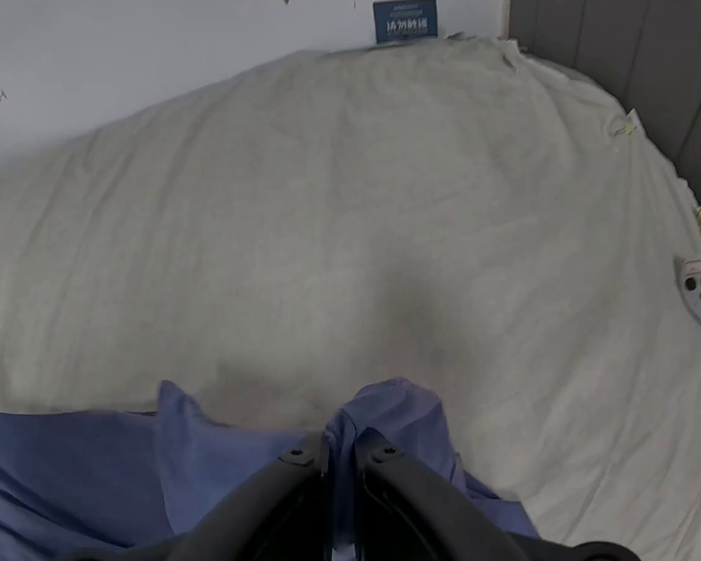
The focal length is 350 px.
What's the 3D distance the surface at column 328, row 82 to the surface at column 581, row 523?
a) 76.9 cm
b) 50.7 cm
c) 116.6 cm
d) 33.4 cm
a
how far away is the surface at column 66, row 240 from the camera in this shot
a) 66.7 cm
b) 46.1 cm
b
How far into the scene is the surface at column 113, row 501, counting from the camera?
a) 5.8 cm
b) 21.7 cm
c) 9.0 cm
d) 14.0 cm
b
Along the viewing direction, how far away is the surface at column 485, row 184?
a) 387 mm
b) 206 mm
a
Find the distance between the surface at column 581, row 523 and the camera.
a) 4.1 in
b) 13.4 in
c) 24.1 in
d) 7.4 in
d
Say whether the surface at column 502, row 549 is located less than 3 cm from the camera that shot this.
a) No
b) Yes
a
